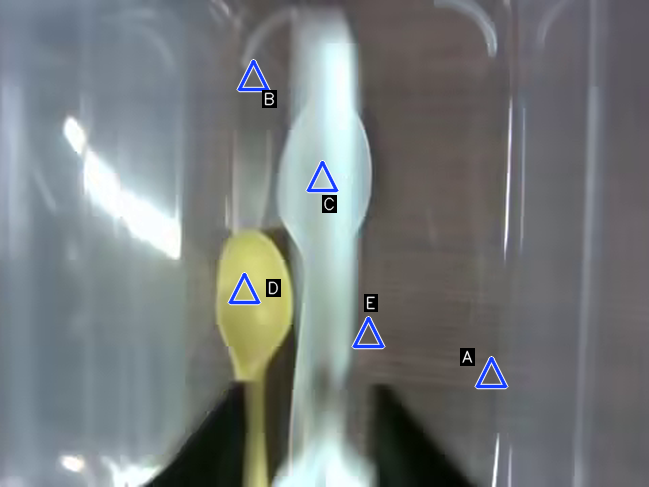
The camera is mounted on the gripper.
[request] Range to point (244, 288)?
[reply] 0.170 m
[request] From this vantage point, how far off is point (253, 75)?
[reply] 0.183 m
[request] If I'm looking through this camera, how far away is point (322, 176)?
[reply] 0.177 m
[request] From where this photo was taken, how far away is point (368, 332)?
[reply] 0.178 m
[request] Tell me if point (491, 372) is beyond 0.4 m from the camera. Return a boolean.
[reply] false
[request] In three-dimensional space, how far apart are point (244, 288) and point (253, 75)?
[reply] 0.089 m
